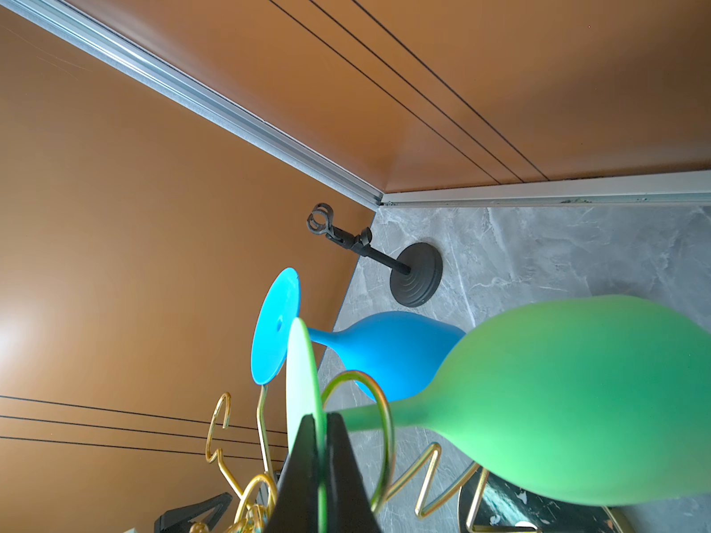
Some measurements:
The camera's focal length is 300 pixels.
Which is at a greater distance from the camera, the spot at (x=610, y=208) or the spot at (x=628, y=317)?

The spot at (x=610, y=208)

From the camera, how far is the spot at (x=177, y=479), in millimeters?

667 millimetres

Q: distance between the spot at (x=323, y=425) and the spot at (x=18, y=316), in millimeters?

722 millimetres

What's the z-distance of the spot at (x=18, y=316) from the camera, in millimeters?

482 millimetres

Please tell me the depth of the spot at (x=626, y=456) as seen from the camera. Use millimeters.

113 millimetres

How far does the spot at (x=370, y=71) lie from the point of view of this shot, in millimeters?

354 millimetres

